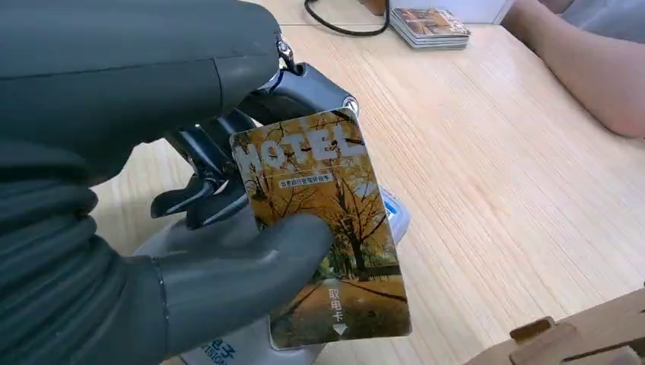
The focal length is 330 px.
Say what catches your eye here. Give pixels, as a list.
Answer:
- card (356, 236)

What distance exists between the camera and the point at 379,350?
0.181 meters

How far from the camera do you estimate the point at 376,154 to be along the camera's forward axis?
276 mm

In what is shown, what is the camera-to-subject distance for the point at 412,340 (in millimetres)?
188
